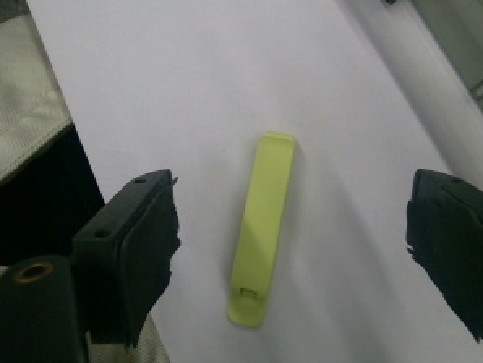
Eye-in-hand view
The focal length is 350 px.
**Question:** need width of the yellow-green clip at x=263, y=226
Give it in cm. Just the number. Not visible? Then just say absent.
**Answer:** 1.3

